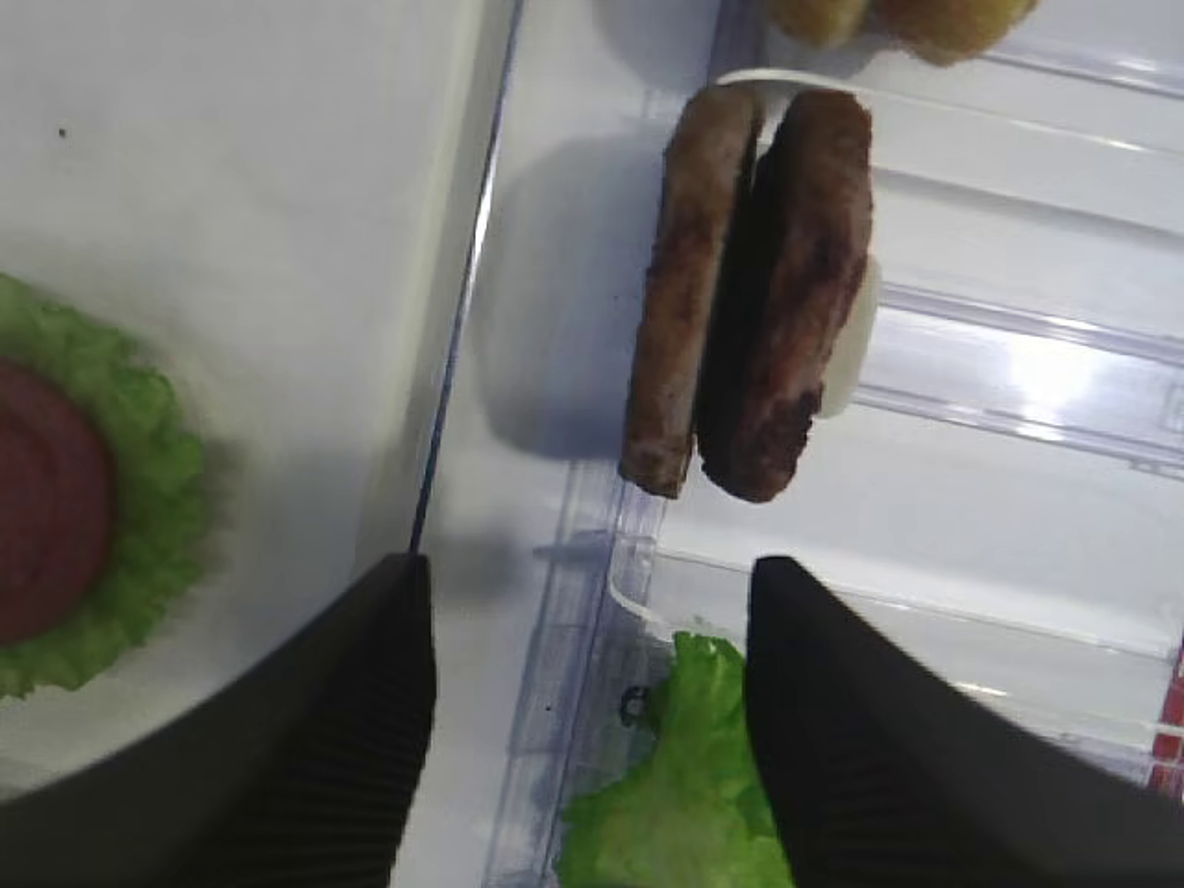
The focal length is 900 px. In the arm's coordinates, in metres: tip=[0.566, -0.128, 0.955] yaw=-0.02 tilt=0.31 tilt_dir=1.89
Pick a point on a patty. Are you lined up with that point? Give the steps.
Patty: pixel (56, 457)
Where the gripper would land: (642, 460)
Error right in the image ≈ -0.150 m
Error up in the image ≈ 0.003 m
Image right, in the arm's axes = (cos(yaw), sin(yaw)) = (cos(-0.02), sin(-0.02)) = (1.000, -0.020)
Image up, in the arm's axes = (-sin(yaw), cos(yaw)) = (0.020, 1.000)
Move = error right * image right + error up * image up = -0.150 * (1.000, -0.020) + 0.003 * (0.020, 1.000) = (-0.150, 0.006) m
Goal = tip + move = (0.566, -0.128) + (-0.150, 0.006) = (0.416, -0.122) m
Distance to move = sqrt((-0.150)^2 + 0.006^2) = 0.150 m
Lined up (within 0.02 m)? 0.150 >= 0.02, so no
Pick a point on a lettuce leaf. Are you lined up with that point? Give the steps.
Lettuce leaf: pixel (685, 822)
Where the gripper would land: (642, 460)
Error right in the image ≈ 0.013 m
Error up in the image ≈ -0.077 m
Image right, in the arm's axes = (cos(yaw), sin(yaw)) = (cos(-0.02), sin(-0.02)) = (1.000, -0.020)
Image up, in the arm's axes = (-sin(yaw), cos(yaw)) = (0.020, 1.000)
Move = error right * image right + error up * image up = 0.013 * (1.000, -0.020) + (-0.077) * (0.020, 1.000) = (0.011, -0.077) m
Goal = tip + move = (0.566, -0.128) + (0.011, -0.077) = (0.577, -0.205) m
Distance to move = sqrt(0.011^2 + (-0.077)^2) = 0.078 m
Lined up (within 0.02 m)? 0.078 >= 0.02, so no
